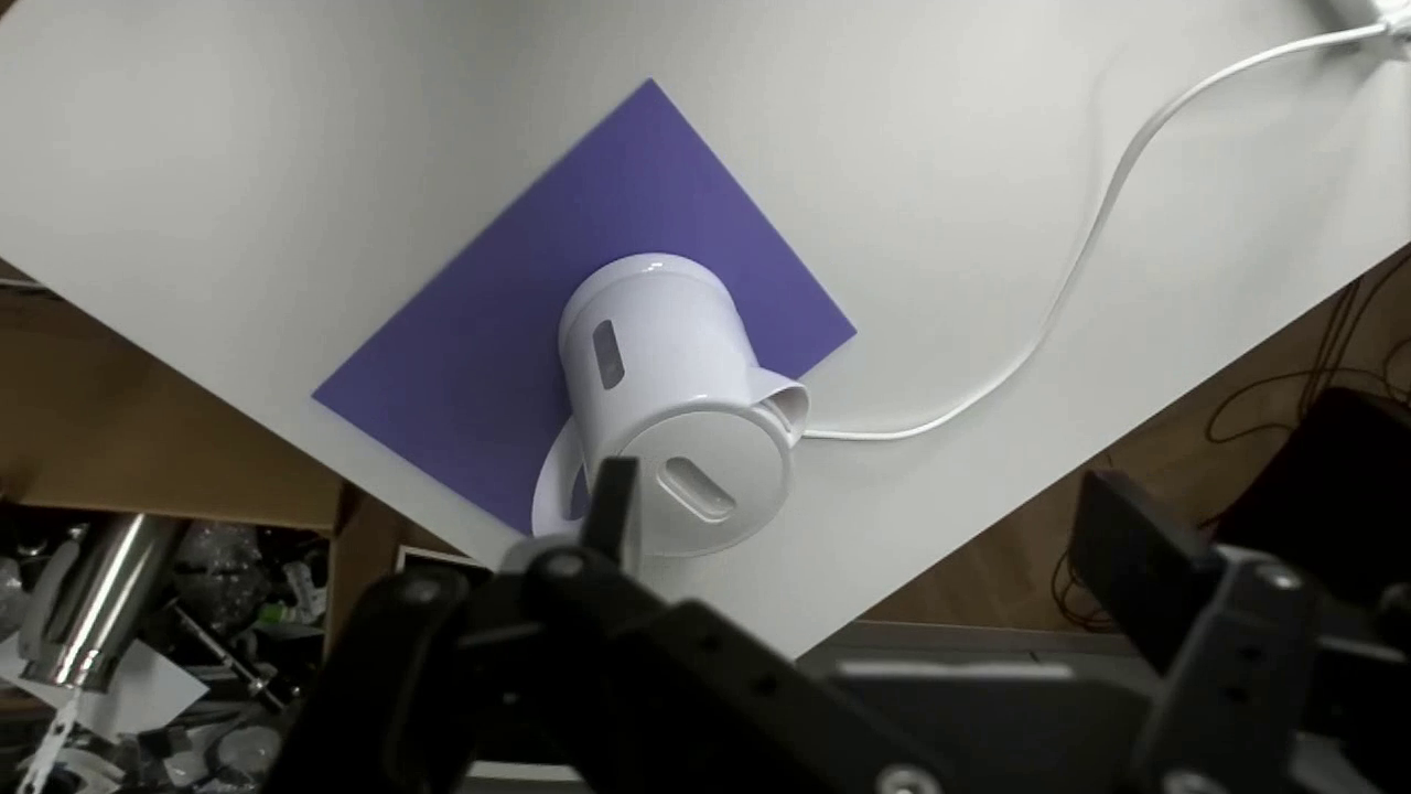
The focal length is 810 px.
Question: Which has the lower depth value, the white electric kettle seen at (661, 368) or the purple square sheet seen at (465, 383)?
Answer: white electric kettle

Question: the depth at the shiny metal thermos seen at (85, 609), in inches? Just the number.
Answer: 34.1

